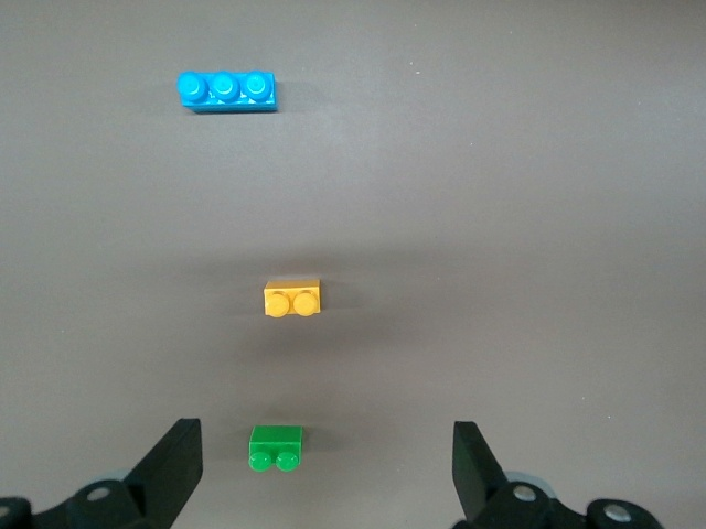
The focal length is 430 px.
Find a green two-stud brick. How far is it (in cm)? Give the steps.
Location: (276, 449)
Edge pixels: (248, 449), (301, 449)
Size in pixels = 301 − 248 = 53 px
Physical size ≈ 6.4 cm
Distance from the camera = focal length × physical size / size in pixels = 430 × 6.4 / 53 = 51.9 cm
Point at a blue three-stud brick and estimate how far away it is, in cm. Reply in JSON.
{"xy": [226, 92], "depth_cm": 42.4}
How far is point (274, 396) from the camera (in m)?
0.550
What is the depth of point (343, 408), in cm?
56.3
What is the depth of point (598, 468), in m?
0.623
